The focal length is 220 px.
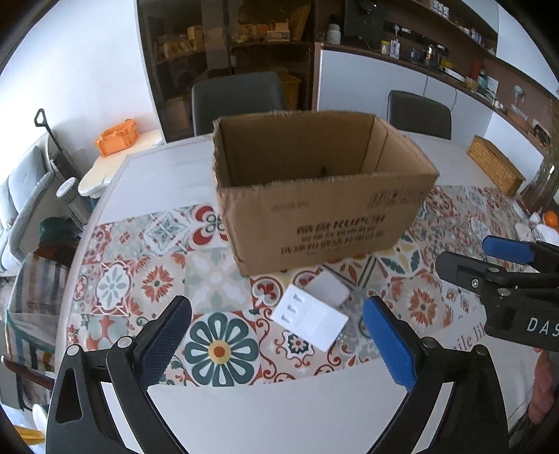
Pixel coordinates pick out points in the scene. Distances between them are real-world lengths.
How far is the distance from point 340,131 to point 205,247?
0.27 metres

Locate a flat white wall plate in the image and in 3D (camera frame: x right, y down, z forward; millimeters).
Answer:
(309, 320), at (35, 90, 220)

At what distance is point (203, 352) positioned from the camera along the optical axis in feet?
0.71

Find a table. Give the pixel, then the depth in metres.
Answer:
(245, 412), 0.176 metres

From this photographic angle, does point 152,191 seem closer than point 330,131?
No

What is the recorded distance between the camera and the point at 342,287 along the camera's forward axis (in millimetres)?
237

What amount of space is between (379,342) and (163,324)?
9.8 cm

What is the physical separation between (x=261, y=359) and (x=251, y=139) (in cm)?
27.7

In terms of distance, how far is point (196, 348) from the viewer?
22.1cm

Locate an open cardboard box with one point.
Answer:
[314,210]

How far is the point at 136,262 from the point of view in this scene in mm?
292

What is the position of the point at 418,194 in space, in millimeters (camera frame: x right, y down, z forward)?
(158, -48, 199)

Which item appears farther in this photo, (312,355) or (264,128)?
(264,128)

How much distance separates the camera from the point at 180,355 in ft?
0.70

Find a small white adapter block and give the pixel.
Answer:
[327, 290]

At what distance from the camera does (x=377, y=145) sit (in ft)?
0.93

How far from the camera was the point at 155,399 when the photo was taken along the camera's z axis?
0.17 meters

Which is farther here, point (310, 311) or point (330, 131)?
point (330, 131)

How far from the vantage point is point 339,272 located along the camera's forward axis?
0.925 ft

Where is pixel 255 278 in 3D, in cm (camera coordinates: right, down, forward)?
(-2.8, 5.4, 27.8)

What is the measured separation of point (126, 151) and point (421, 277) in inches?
62.00
